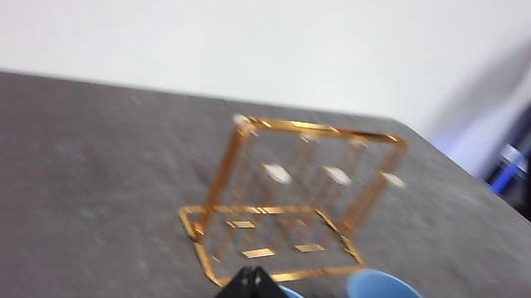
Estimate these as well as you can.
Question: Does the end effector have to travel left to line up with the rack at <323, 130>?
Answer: no

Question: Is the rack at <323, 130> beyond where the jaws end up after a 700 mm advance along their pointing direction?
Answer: no

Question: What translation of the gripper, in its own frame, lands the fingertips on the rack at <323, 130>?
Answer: right 80 mm, down 35 mm and forward 369 mm

